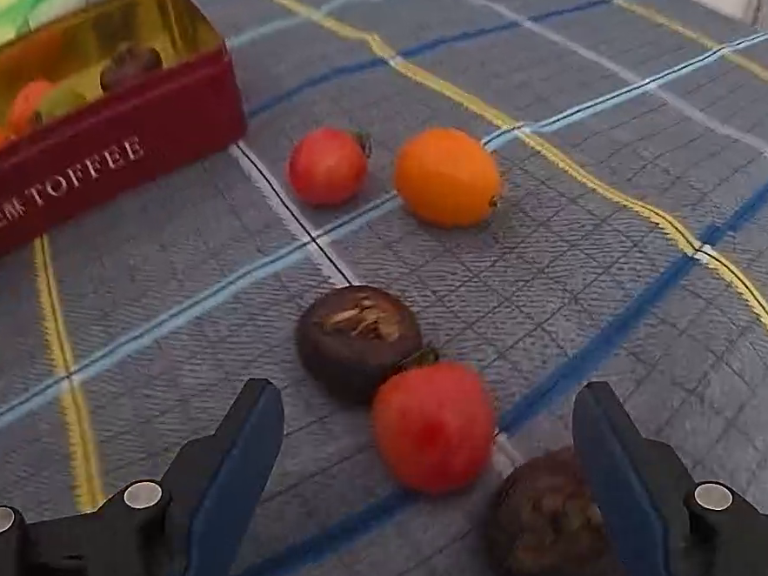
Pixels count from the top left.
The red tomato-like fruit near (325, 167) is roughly 33 millimeters across.
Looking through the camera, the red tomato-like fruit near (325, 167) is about 202 millimeters away.
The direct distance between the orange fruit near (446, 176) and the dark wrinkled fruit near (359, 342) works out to 70 millimeters.
